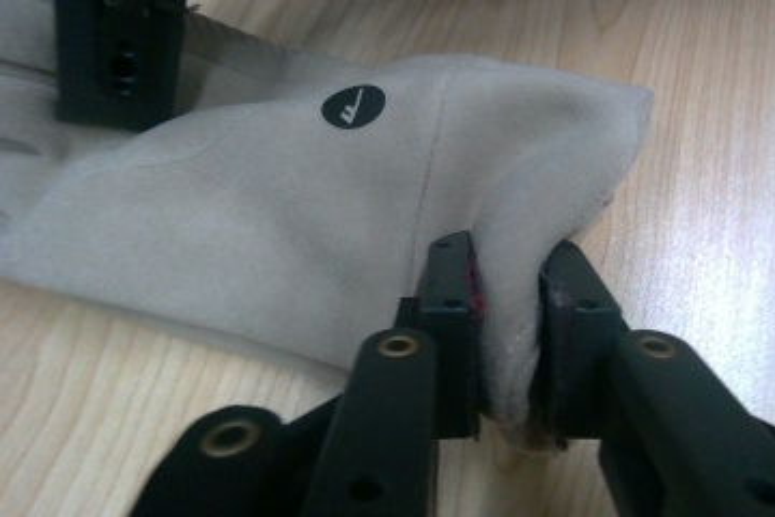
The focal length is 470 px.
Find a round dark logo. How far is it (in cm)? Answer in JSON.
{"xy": [354, 106], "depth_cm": 12.7}
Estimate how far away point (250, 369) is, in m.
0.102
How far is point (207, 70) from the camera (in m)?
0.147
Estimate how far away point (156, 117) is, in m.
0.130
